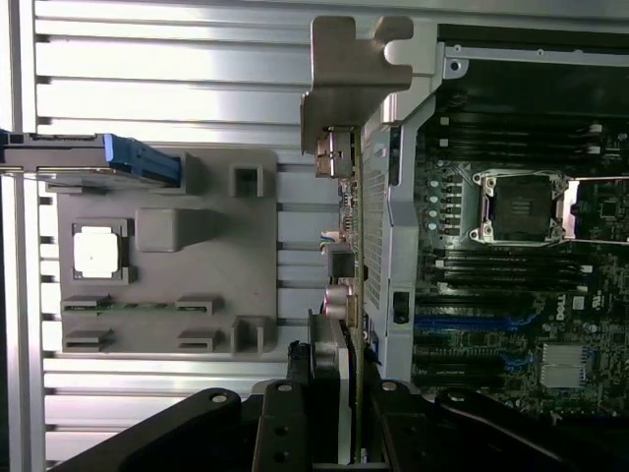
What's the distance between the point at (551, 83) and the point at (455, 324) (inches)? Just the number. 9.0
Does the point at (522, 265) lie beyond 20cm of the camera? Yep
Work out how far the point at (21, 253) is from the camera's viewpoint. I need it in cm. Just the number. 39.2
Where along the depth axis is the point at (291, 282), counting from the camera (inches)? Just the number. 15.8
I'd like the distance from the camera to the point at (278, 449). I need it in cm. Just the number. 7.7
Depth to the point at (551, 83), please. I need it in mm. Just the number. 272
